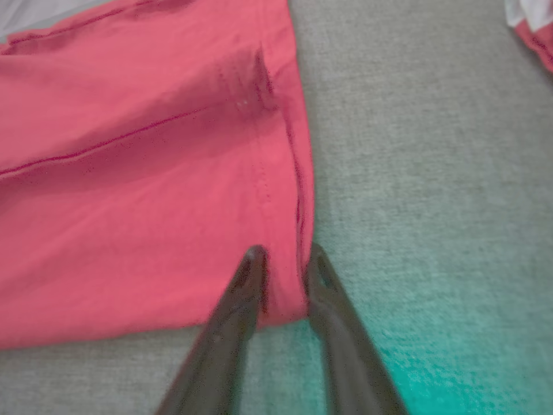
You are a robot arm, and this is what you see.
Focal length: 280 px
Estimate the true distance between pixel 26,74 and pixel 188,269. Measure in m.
0.176 m
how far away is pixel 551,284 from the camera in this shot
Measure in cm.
8.1 cm
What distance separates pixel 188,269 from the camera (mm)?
100 mm
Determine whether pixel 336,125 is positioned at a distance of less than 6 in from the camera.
Yep
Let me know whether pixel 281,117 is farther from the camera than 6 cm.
Yep
